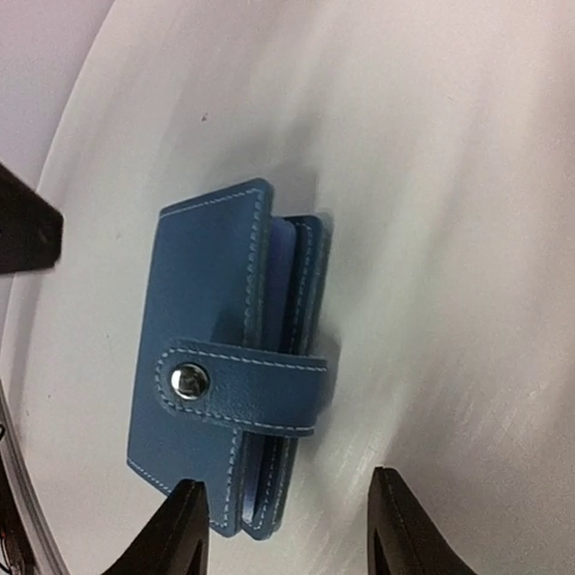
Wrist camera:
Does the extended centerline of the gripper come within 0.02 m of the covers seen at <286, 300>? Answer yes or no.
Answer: no
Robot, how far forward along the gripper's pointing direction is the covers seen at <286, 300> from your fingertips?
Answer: about 46 mm
